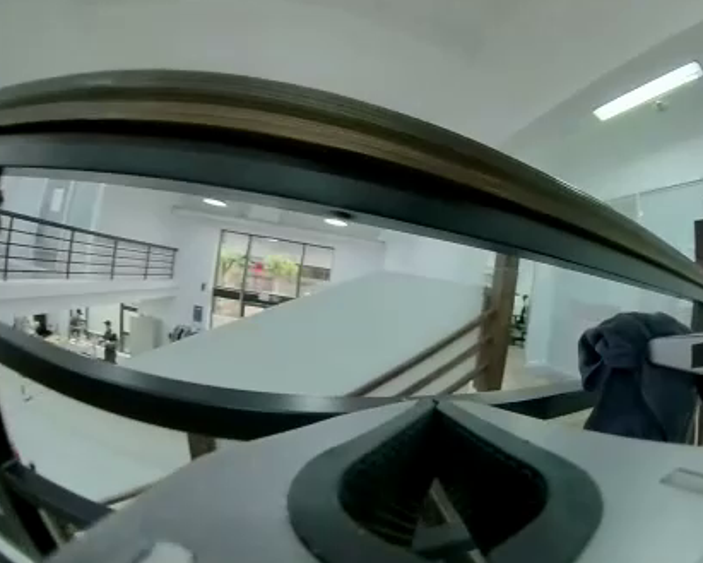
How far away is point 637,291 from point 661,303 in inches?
12.29

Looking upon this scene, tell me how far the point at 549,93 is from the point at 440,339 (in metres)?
1.814

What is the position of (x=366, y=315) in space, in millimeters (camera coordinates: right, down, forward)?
(92, 215, 1646)

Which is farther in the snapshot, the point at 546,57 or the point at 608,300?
the point at 608,300

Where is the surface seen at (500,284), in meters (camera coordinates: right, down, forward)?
(1.042, 0.027, 1.638)

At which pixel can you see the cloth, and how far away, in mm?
[632, 373], 139 mm

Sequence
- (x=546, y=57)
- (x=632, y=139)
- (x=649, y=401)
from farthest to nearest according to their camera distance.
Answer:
1. (x=632, y=139)
2. (x=546, y=57)
3. (x=649, y=401)

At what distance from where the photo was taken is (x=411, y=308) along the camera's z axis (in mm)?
1667

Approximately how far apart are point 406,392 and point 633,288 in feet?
8.841

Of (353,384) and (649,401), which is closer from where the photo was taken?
(649,401)

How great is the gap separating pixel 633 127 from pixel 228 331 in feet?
14.676

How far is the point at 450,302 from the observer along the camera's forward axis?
169.0 cm

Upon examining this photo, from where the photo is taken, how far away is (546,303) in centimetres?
284.7

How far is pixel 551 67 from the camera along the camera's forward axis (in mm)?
1053

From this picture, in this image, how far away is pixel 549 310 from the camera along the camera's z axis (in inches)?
112.05

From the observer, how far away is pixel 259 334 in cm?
160.0

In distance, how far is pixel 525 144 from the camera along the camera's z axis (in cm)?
154.7

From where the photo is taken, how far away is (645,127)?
145.2 cm
